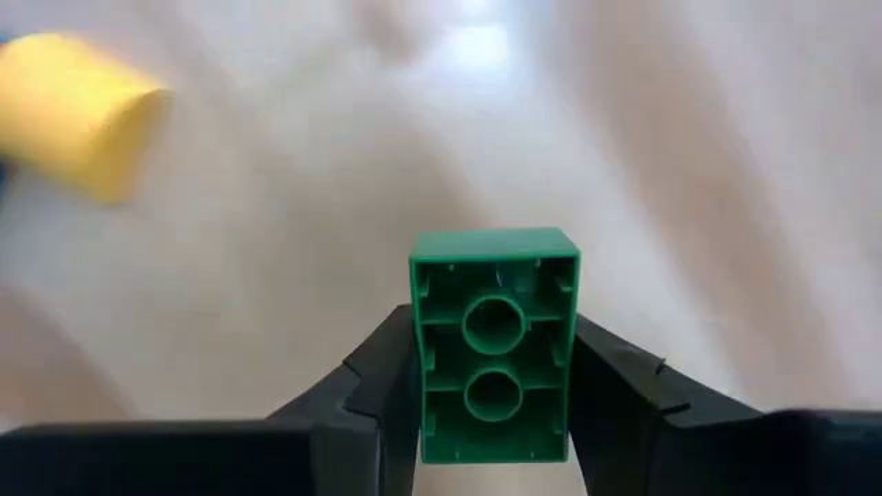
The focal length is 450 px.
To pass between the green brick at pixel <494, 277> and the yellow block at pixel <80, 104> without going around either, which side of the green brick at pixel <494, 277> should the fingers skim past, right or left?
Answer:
left
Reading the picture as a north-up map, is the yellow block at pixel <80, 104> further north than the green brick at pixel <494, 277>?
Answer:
yes
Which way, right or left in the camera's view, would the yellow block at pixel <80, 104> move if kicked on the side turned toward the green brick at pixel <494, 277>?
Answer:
left
